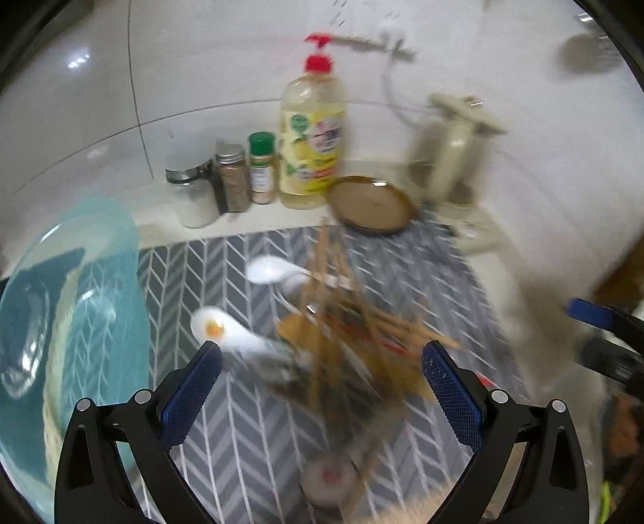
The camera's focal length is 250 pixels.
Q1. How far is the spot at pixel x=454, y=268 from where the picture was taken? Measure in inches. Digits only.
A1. 12.8

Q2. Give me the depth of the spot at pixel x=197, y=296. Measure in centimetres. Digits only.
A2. 26.9

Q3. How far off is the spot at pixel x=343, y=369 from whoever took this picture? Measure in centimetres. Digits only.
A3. 22.2

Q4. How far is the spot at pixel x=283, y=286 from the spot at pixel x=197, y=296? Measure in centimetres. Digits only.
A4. 10.5

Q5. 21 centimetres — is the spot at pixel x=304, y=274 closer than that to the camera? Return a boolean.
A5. false

